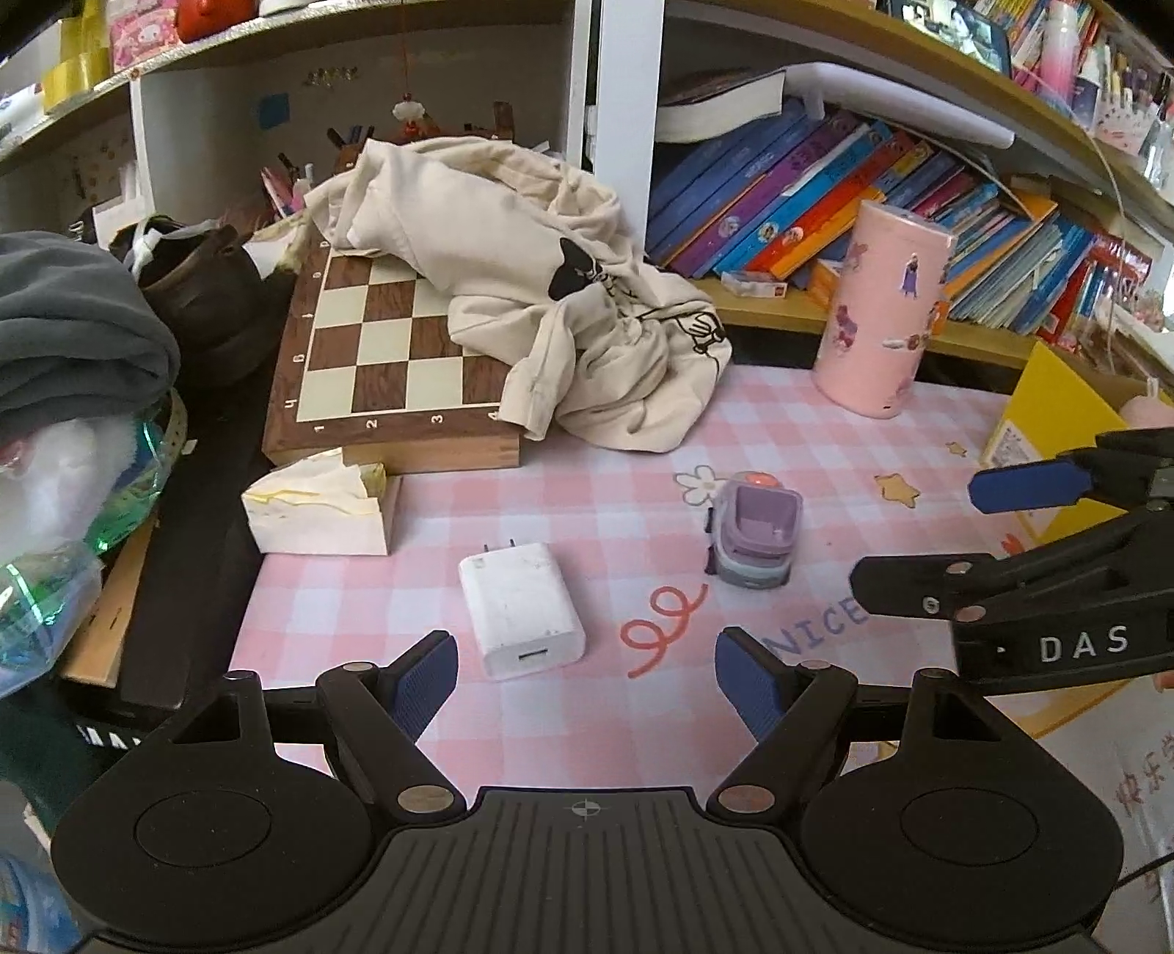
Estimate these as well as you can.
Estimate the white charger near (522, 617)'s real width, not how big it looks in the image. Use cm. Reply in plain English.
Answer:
4.3 centimeters or so.
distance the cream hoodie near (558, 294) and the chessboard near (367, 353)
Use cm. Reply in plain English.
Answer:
Roughly 11.5 centimeters.
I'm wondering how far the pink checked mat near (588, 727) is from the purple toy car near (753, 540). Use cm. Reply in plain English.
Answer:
It comes to 11.2 centimeters.
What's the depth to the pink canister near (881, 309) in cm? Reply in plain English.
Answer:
I'd say 34.6 centimeters.
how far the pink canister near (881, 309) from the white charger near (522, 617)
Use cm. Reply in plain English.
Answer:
Approximately 33.6 centimeters.
